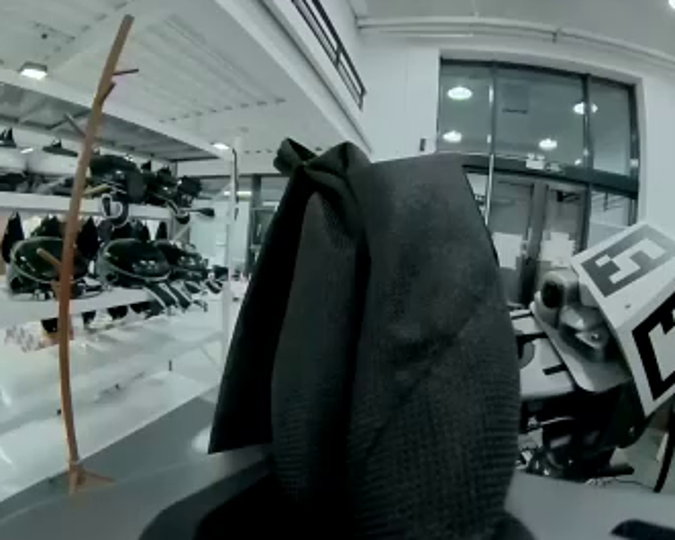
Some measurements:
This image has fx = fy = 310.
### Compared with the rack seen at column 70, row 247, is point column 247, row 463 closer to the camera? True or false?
True

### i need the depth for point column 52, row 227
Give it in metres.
1.334m

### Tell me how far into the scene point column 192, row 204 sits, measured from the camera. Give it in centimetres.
167.2cm

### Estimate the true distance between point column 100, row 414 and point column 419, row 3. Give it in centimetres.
627.5cm

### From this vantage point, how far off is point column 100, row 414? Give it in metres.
1.507m

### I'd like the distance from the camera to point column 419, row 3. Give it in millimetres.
3898mm

